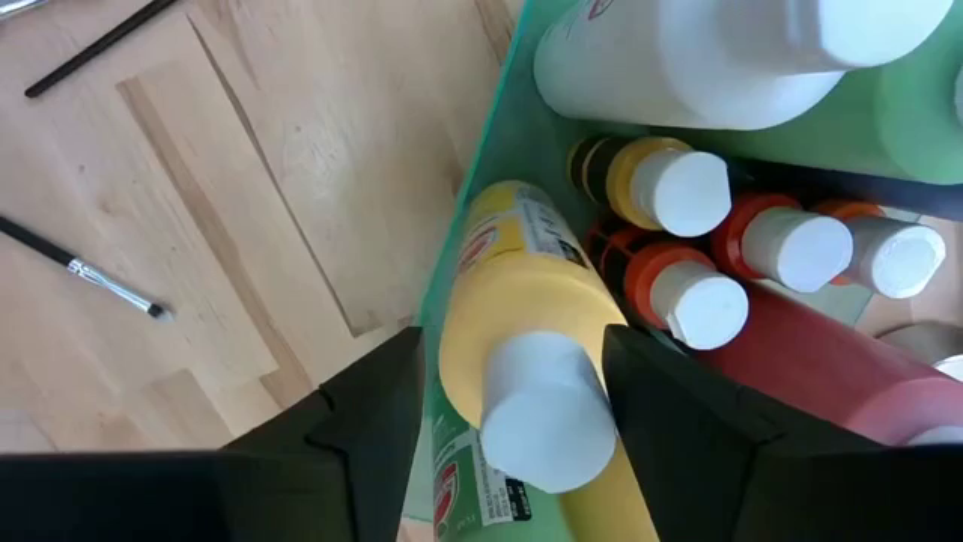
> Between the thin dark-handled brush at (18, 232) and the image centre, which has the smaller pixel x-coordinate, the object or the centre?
The object.
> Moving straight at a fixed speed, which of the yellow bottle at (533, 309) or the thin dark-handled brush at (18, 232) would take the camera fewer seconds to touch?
The yellow bottle.
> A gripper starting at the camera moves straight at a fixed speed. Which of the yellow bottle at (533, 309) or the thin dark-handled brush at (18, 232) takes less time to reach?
The yellow bottle.
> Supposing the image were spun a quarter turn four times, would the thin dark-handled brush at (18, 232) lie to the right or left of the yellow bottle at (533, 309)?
Left.
